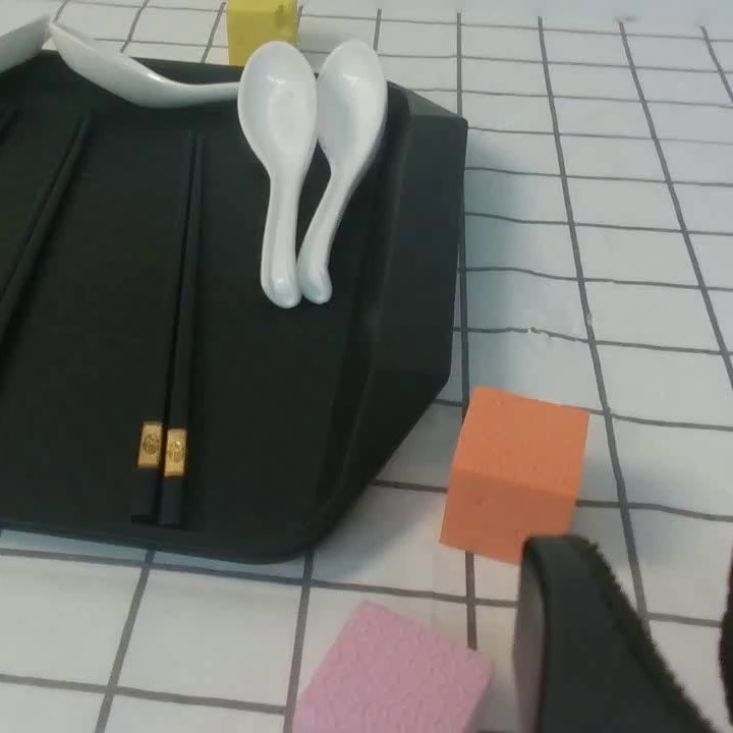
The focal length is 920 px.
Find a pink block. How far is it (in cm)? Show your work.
Position in the image: (392, 673)
Opposite edges: (317, 667), (492, 667)
Span in the image = 492 - 317 = 175 px
Physical span ≈ 4.3 cm
Depth = focal length · physical span / span in the image = 920 · 4.3 / 175 = 22.6 cm
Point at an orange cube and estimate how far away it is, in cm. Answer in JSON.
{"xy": [514, 474], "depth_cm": 26.2}
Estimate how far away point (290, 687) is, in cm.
25.5
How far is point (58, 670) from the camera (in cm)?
26.4
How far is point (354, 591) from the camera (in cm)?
27.8
